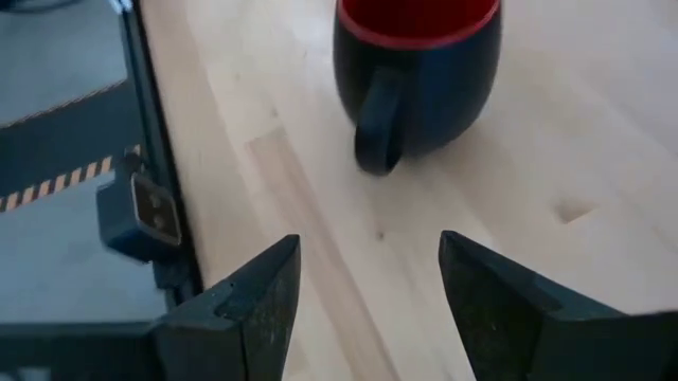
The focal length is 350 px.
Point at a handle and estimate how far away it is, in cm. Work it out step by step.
Position in the image: (377, 137)
Opposite edges: (376, 174), (381, 68)
Apparent size = sqrt((381 - 376)^2 + (174 - 68)^2) = 106 px
True size: about 5.8 cm
Depth = focal length * true size / apparent size = 350 * 5.8 / 106 = 19.2 cm
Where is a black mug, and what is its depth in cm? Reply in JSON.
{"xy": [417, 46], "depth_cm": 17.2}
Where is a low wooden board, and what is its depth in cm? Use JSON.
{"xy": [552, 184], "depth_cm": 23.9}
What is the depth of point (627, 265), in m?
0.209
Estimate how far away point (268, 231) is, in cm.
25.3
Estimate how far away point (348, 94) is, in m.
0.214
